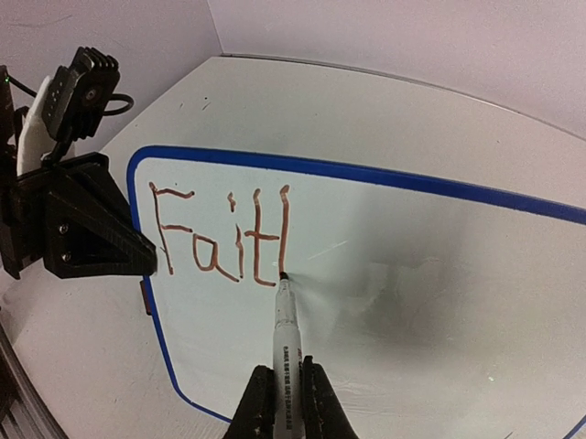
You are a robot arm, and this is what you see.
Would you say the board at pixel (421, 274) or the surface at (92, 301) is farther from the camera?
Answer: The surface at (92, 301) is the farther one.
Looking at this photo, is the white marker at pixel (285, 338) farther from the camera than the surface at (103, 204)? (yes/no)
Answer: no
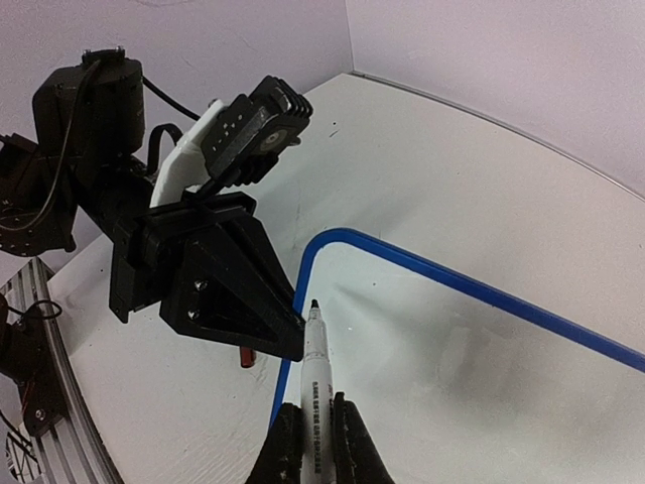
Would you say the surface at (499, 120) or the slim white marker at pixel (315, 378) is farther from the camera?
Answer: The surface at (499, 120) is the farther one.
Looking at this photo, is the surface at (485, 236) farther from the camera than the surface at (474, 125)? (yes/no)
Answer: no
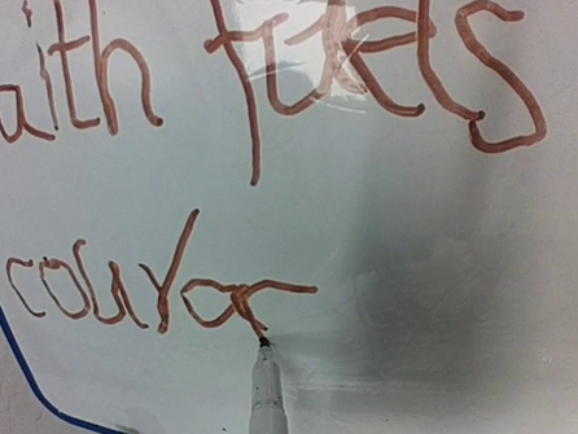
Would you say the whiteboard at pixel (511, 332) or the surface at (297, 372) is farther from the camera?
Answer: The surface at (297, 372) is the farther one.
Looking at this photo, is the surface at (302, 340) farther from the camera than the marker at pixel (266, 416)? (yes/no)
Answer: yes
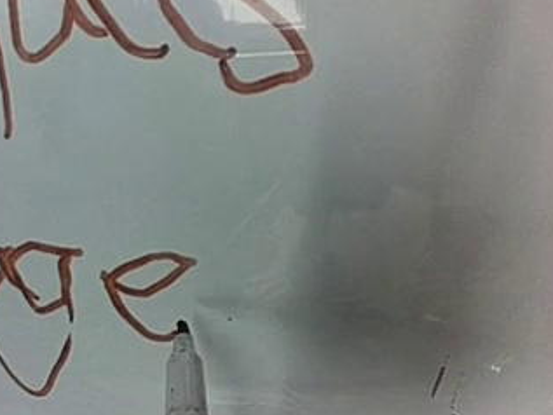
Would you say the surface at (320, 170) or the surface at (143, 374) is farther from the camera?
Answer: The surface at (143, 374) is the farther one.
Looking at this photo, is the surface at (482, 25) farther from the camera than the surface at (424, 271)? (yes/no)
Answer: no
